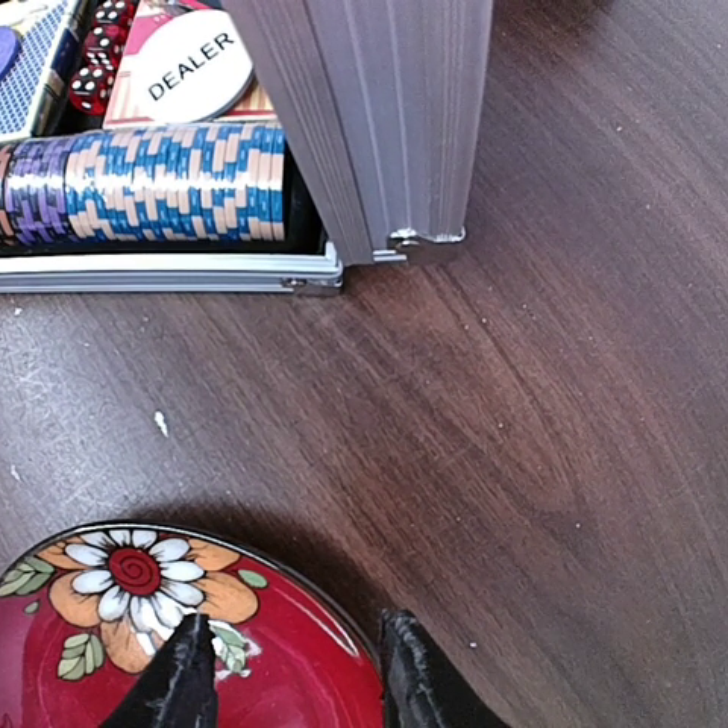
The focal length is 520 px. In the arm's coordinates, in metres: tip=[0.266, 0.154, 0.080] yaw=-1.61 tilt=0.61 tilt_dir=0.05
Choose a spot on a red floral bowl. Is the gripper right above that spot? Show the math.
Red floral bowl: pixel (81, 613)
Where the gripper would land: (309, 577)
Offset right in the picture ≈ -0.080 m
Offset up in the picture ≈ -0.020 m
Picture right, in the arm's axes = (cos(yaw), sin(yaw)) = (cos(-1.61), sin(-1.61)) = (-0.039, -0.999)
Picture up, in the arm's axes = (-sin(yaw), cos(yaw)) = (0.999, -0.039)
Move = offset right × picture right + offset up × picture up = -0.080 × (-0.039, -0.999) + (-0.020) × (0.999, -0.039) = (-0.017, 0.081) m
Target = tip + move = (0.266, 0.154) + (-0.017, 0.081) = (0.249, 0.235) m
Distance to move = √((-0.017)² + 0.081²) = 0.083 m
Lined up (within 0.02 m)? 0.083 ≥ 0.02, so no
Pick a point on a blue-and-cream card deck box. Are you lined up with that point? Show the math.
Blue-and-cream card deck box: pixel (20, 106)
Where the gripper would land: (309, 577)
Offset right in the picture ≈ -0.110 m
Offset up in the picture ≈ 0.171 m
Picture right, in the arm's axes = (cos(yaw), sin(yaw)) = (cos(-1.61), sin(-1.61)) = (-0.039, -0.999)
Picture up, in the arm's axes = (-sin(yaw), cos(yaw)) = (0.999, -0.039)
Move = offset right × picture right + offset up × picture up = -0.110 × (-0.039, -0.999) + 0.171 × (0.999, -0.039) = (0.175, 0.103) m
Target = tip + move = (0.266, 0.154) + (0.175, 0.103) = (0.441, 0.257) m
Distance to move = √(0.175² + 0.103²) = 0.203 m
Lined up (within 0.02 m)? 0.203 ≥ 0.02, so no
